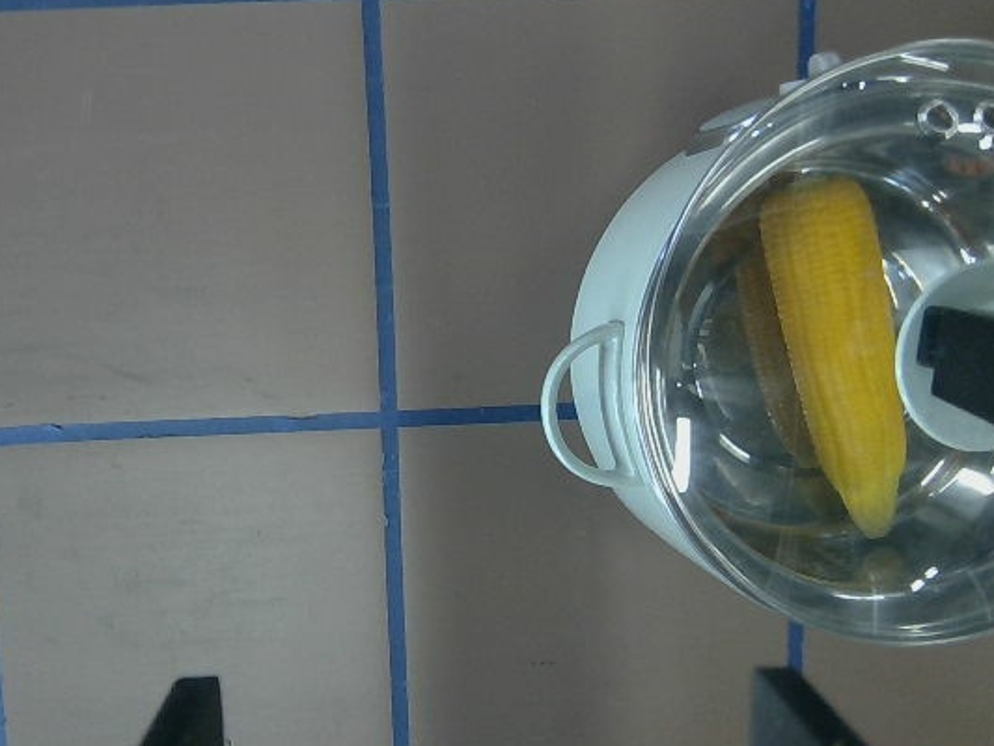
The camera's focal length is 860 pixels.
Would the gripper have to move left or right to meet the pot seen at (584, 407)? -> right
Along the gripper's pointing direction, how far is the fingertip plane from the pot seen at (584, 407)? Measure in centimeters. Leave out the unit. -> 27.5
